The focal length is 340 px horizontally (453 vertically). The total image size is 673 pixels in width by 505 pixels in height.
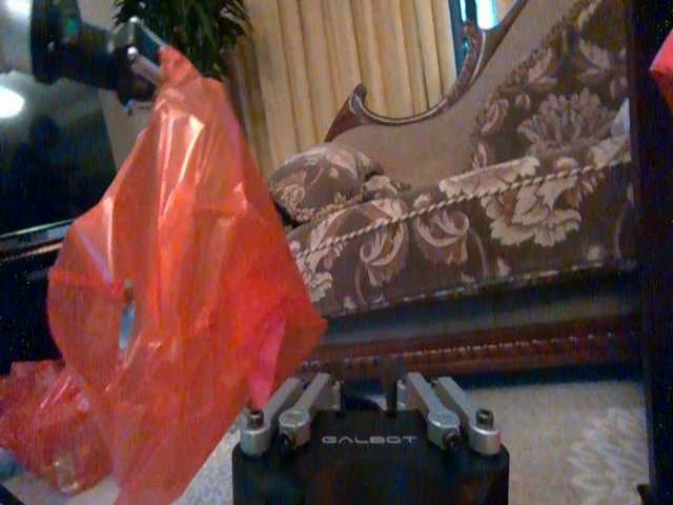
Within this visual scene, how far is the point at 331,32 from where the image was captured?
2.383 metres

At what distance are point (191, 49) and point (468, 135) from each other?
1597mm

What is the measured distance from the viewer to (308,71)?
8.213ft

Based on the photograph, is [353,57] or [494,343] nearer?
[494,343]

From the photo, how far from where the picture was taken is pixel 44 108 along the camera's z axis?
1.953m

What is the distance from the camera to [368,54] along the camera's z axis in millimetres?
2341

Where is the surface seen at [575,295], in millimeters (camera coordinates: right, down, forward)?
(581, 65, 840)

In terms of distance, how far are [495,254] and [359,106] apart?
1286 mm

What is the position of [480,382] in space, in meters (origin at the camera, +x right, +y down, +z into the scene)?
(0.425, 0.280, 1.039)

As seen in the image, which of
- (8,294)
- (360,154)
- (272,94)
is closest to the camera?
(360,154)

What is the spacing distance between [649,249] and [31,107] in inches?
105.93

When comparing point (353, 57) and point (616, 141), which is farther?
point (353, 57)

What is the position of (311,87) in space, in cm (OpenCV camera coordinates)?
(-21.6, -95.8, 252.9)

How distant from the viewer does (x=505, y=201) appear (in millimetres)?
802

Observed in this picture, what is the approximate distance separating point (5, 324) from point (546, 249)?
8.700ft

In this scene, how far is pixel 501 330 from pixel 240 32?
217.0 cm

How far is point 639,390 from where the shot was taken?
2.672ft

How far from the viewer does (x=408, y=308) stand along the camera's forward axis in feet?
3.225

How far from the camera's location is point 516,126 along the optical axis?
1.313 meters

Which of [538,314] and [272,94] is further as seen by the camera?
[272,94]

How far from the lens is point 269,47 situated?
2.554m

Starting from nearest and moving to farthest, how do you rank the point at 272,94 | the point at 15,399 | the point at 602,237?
the point at 602,237, the point at 15,399, the point at 272,94

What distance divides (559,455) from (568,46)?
1.142 meters
